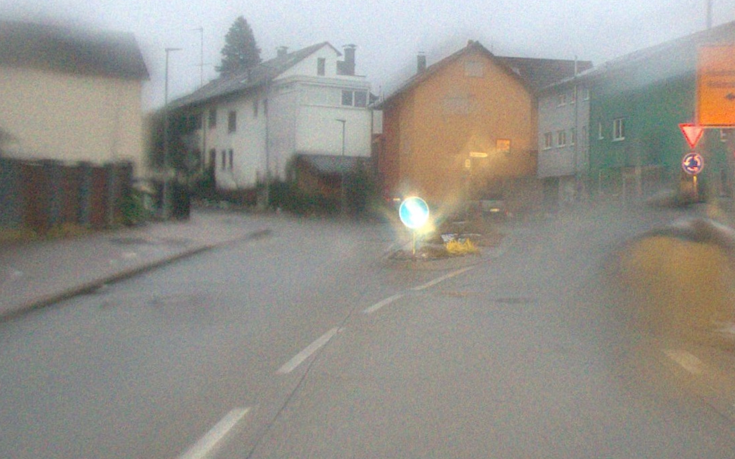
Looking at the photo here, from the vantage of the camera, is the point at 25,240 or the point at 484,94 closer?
the point at 25,240

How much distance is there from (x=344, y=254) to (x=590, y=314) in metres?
8.74

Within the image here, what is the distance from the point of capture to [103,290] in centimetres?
1679

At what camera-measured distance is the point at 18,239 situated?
83.5 ft

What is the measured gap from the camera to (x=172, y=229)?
41080 millimetres

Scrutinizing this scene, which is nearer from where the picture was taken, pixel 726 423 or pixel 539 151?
pixel 726 423

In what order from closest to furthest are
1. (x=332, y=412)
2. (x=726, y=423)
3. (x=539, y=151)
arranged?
(x=726, y=423) → (x=332, y=412) → (x=539, y=151)

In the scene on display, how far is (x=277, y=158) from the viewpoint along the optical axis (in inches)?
2481

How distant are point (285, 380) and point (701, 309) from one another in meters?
5.41

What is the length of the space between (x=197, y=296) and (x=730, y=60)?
8.56m

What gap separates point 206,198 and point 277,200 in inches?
433

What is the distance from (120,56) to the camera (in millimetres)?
41425

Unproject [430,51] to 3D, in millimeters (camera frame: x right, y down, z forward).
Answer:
(1268, -3384, 21481)

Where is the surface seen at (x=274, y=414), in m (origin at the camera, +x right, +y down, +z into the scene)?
(-0.64, 1.23, 7.70)

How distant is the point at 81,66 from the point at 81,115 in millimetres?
1754

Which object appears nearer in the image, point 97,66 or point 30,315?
point 30,315

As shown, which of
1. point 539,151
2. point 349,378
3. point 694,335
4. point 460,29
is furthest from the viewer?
point 539,151

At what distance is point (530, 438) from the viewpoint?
22.4 feet

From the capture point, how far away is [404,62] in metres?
21.5

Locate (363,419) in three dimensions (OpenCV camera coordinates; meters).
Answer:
(-0.02, 1.26, 7.66)

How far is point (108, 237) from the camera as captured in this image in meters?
30.7

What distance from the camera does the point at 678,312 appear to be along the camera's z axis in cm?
1219

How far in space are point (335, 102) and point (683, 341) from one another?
5098 cm
